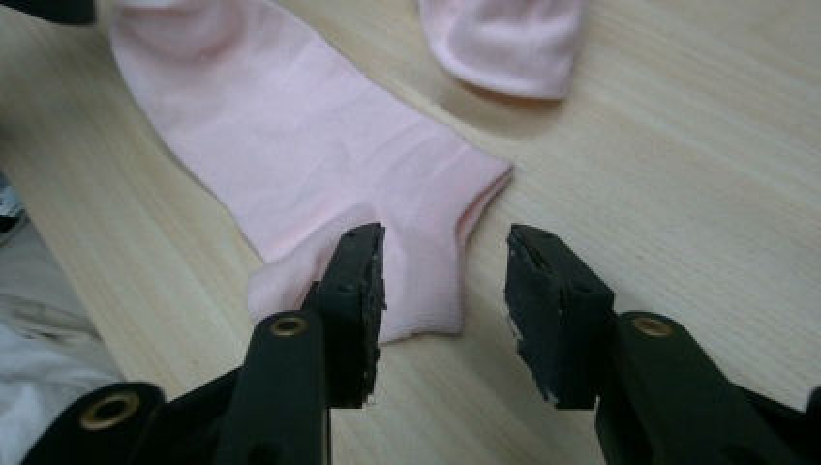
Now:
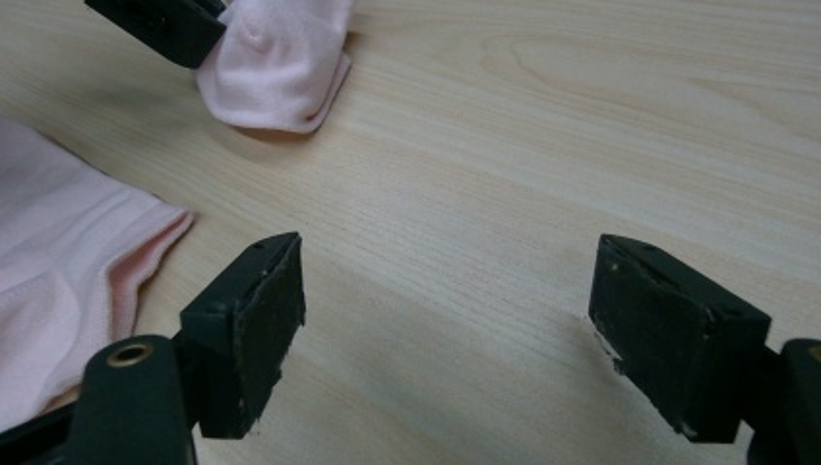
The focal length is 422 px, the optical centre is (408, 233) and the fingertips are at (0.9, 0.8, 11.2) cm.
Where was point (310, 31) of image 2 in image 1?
out of view
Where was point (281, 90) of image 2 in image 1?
[550, 51]
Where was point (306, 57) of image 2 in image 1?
[575, 7]
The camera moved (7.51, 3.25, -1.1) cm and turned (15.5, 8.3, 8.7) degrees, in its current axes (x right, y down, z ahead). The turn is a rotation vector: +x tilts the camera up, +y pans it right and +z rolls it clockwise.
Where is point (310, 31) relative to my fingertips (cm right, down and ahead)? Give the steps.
In image 1: out of view, so can't triangulate
Estimated depth ≈ 17.3 cm
Right of the camera = (x - centre x) * depth / focal length = (310 - 408) * 17.3 / 422 = -4.0 cm
Down from the camera = (y - centre y) * depth / focal length = (31 - 233) * 17.3 / 422 = -8.3 cm
Offset = (right, down, depth) - fingertips = (-4.0, -8.3, 17.3) - (0.9, 0.8, 11.2) = (-4.9, -9.1, 6.1) cm
Between the fingers? no
